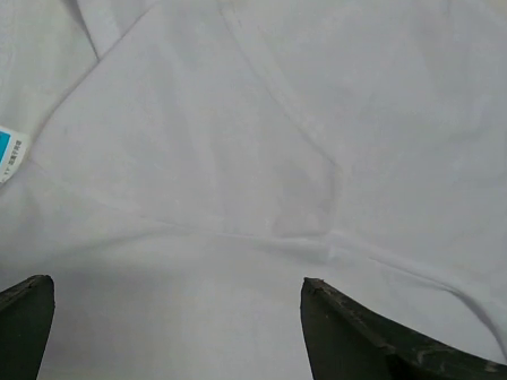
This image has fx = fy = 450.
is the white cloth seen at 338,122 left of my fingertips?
No

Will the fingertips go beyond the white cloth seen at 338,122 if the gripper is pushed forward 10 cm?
No

